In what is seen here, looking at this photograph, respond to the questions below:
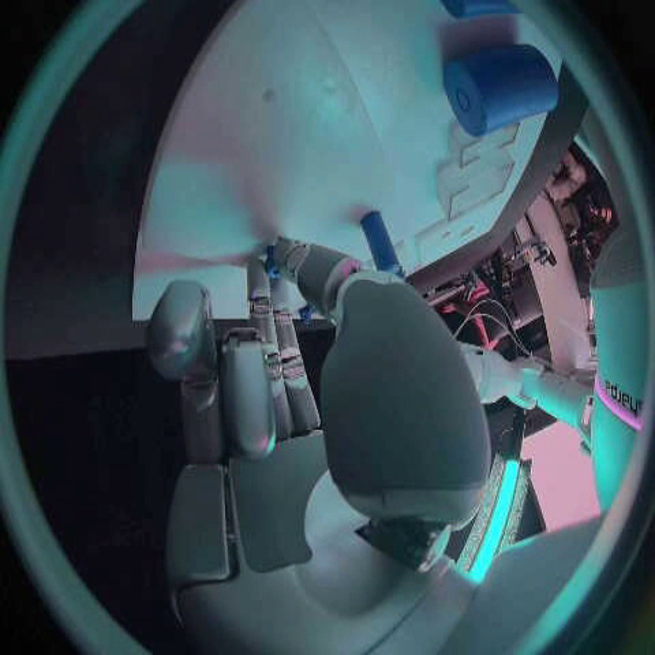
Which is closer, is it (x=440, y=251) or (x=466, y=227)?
(x=466, y=227)

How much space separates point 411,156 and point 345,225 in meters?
0.066

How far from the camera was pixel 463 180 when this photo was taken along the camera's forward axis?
101mm

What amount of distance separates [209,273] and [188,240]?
0.122ft

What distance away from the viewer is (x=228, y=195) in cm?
7.8

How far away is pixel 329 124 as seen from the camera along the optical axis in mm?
65

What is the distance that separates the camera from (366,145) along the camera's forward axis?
8.0 cm

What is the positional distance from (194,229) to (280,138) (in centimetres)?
6.3

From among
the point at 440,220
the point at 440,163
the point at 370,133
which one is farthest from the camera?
the point at 440,220

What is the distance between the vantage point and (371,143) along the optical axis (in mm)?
80

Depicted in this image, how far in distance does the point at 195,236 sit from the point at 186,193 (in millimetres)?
28

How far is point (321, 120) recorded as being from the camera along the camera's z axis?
0.063m

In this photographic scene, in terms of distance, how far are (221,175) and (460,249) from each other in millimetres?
419

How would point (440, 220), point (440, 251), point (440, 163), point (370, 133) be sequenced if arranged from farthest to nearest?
point (440, 251), point (440, 220), point (440, 163), point (370, 133)

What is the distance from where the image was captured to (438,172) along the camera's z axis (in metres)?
0.110

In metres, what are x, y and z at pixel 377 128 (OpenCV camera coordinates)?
(0.028, -0.083, 0.072)

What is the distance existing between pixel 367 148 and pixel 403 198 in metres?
0.064

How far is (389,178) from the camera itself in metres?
0.106

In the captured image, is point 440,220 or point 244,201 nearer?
point 244,201

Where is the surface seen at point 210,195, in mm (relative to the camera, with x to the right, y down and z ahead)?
(-56, -53, 73)

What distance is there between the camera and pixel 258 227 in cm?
10.8

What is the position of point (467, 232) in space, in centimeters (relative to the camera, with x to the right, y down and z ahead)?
(22.4, -11.7, 22.0)

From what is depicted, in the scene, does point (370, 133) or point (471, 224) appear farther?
point (471, 224)
